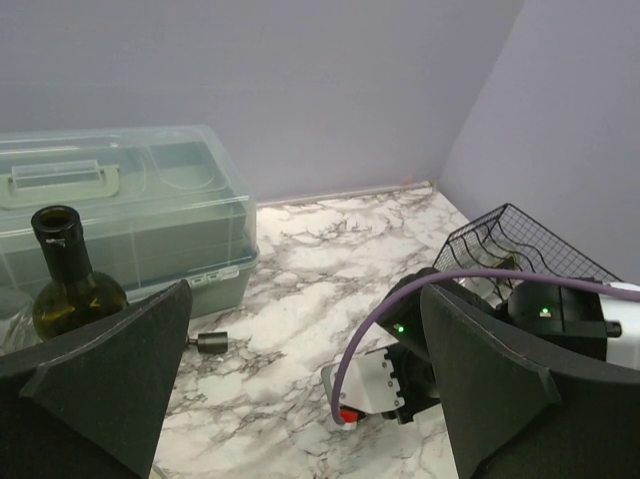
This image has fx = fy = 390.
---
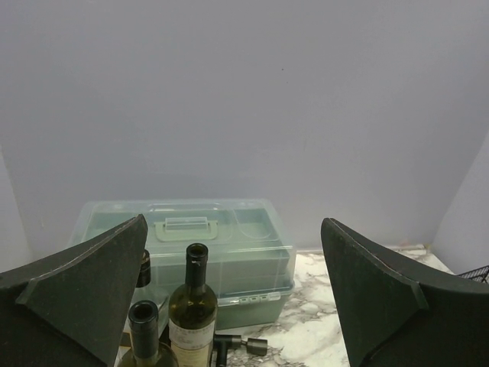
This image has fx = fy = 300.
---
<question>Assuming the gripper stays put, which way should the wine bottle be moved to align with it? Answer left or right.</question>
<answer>Right.</answer>
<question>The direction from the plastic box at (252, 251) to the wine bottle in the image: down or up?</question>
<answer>Down.</answer>
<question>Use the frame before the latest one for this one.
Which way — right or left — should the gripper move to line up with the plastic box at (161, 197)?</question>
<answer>Left.</answer>
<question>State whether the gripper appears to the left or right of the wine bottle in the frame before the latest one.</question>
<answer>Right.</answer>
